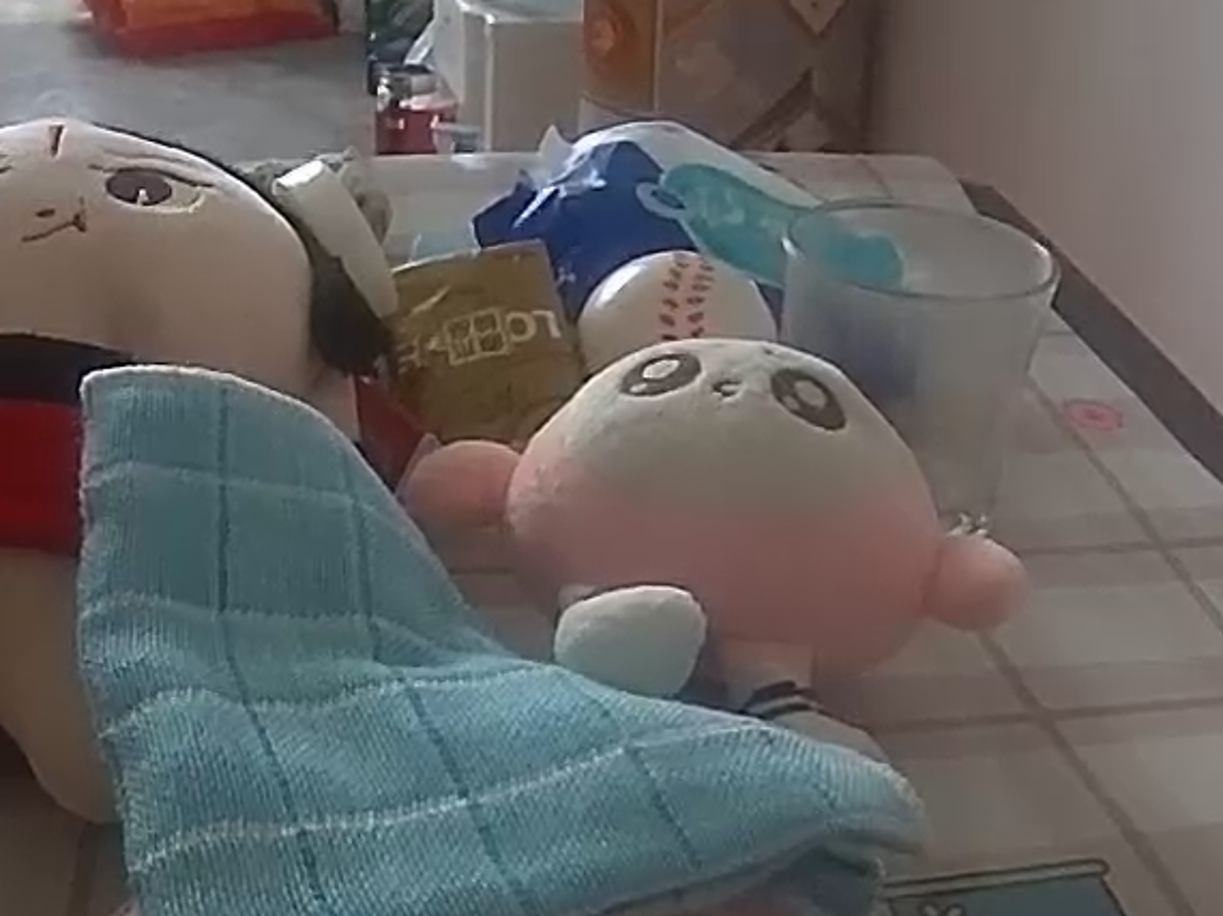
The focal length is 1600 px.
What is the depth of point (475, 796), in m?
0.252
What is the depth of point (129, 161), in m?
0.382
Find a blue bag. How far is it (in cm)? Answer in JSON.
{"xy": [634, 194], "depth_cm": 47.3}
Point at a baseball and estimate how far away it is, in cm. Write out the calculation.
Position in the image: (670, 299)
Edges: (581, 318), (756, 289)
Size in the image = √((756 - 581)² + (318 - 289)²) = 177 px
Actual size ≈ 4.9 cm
Depth = focal length × actual size / size in the image = 1600 × 4.9 / 177 = 44.3 cm
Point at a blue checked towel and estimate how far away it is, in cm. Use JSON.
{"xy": [380, 751], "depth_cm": 26.0}
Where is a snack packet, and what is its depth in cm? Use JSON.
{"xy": [485, 344], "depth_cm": 43.1}
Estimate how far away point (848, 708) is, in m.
0.352
